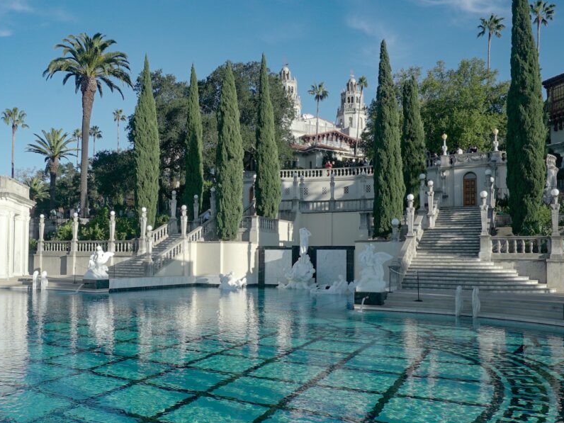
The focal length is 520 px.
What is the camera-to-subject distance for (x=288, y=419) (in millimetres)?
6320

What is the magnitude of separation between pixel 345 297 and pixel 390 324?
9.60 m

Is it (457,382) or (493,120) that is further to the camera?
(493,120)

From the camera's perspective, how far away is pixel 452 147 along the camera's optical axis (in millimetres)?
49683

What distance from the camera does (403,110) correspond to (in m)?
38.4

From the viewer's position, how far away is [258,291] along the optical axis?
93.4 feet

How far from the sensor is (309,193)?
4745 centimetres

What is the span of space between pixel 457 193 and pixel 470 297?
82.4ft

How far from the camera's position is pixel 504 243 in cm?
2565

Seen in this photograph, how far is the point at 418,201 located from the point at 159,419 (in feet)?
112

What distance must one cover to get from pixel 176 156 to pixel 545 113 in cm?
2905

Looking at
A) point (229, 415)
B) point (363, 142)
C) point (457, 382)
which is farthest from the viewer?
point (363, 142)

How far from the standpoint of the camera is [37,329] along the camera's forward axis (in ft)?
40.9

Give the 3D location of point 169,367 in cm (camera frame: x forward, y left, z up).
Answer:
(891, 199, -275)

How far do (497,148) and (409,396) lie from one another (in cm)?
3887

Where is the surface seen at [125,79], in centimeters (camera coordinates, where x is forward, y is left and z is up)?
(4286, 1311, 1103)

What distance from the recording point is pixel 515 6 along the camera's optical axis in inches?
1268

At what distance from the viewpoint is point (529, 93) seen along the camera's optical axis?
100 ft

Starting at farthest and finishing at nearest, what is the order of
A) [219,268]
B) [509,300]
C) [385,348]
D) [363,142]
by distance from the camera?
1. [363,142]
2. [219,268]
3. [509,300]
4. [385,348]

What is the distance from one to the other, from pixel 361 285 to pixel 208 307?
582 cm

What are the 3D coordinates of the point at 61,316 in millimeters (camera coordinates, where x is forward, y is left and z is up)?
(15280, 6832, -3239)

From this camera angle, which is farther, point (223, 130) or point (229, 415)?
point (223, 130)
